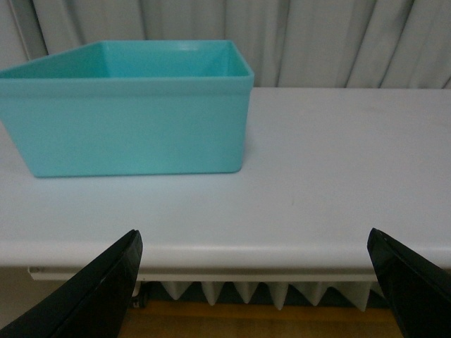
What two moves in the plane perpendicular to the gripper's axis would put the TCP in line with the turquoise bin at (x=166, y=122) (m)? 0.069 m to the left, then 0.031 m down.
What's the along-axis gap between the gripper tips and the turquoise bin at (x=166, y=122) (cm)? 20.1 cm.
